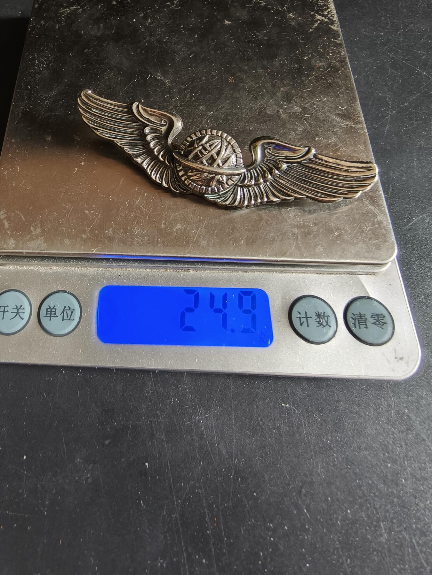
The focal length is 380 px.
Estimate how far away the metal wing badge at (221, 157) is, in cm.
9.6
